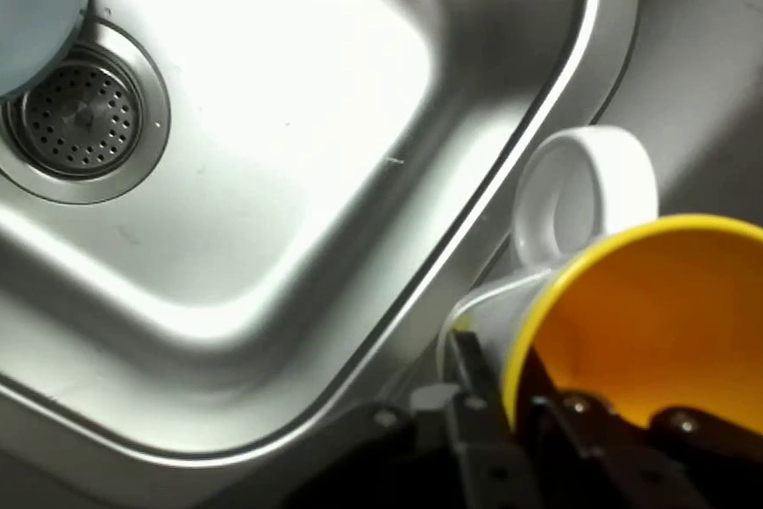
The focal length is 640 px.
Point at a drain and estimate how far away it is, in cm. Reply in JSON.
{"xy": [75, 139], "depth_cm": 40.5}
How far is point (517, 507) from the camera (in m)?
0.089
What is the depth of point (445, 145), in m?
0.432
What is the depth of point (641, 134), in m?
0.365
